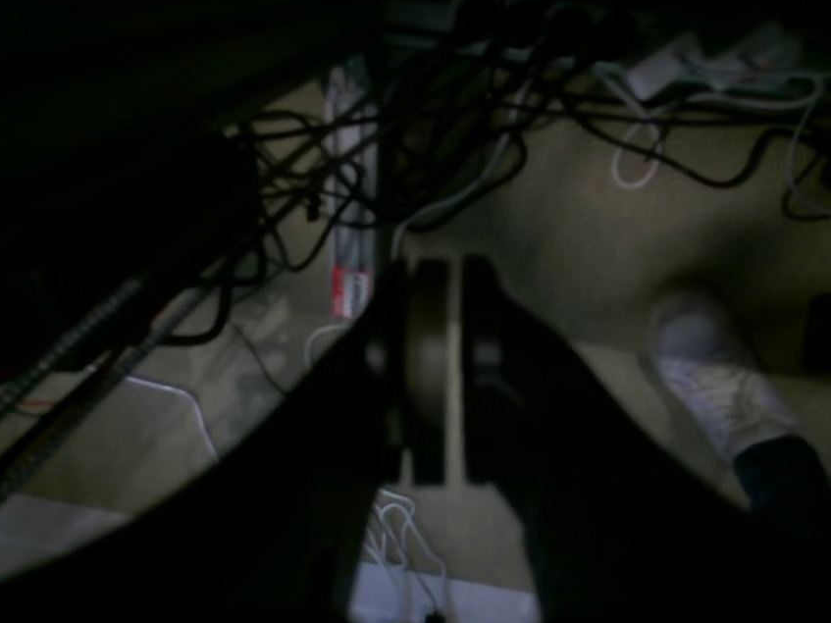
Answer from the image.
> How long is the white shoe seen at 701,357 in actual size?
approximately 20.6cm
> What's the minimum gripper opening that fits around the white shoe seen at 701,357?
approximately 10.2cm
> How far is the white shoe seen at 701,357 from where the picture was taken?
approximately 65.8cm
